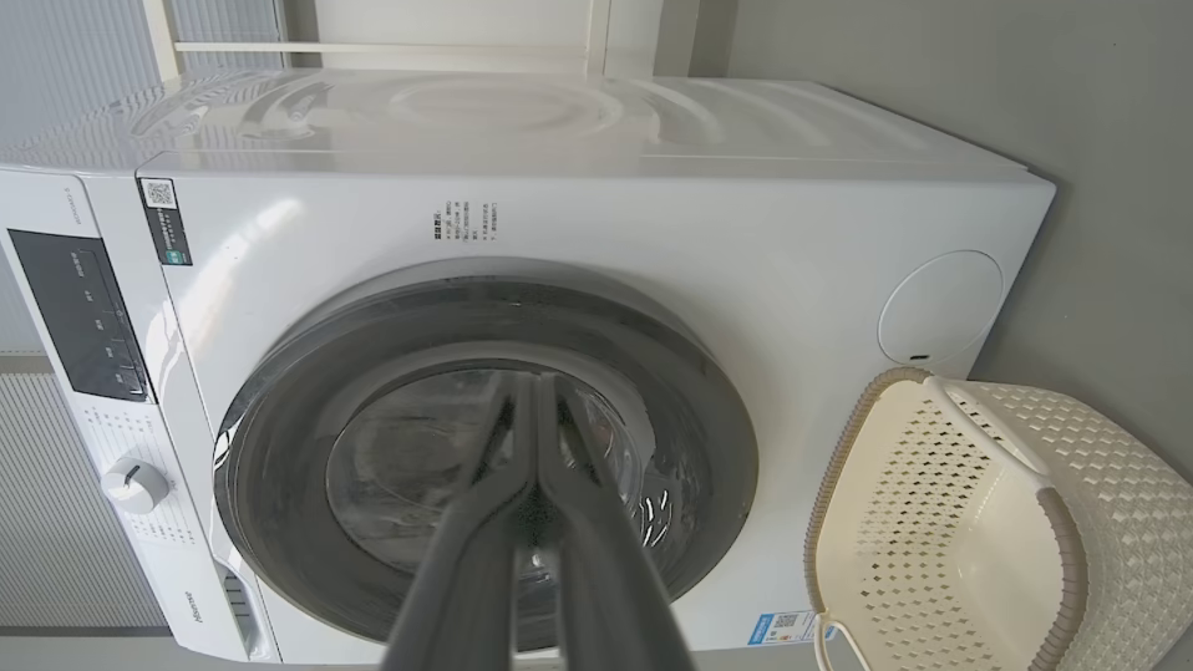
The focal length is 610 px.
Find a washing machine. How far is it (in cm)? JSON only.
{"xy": [315, 244], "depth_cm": 42.9}
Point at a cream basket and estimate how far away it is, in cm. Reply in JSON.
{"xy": [1019, 545], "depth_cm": 49.8}
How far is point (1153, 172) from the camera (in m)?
0.383
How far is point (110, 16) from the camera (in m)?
1.095
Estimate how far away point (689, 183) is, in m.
0.418
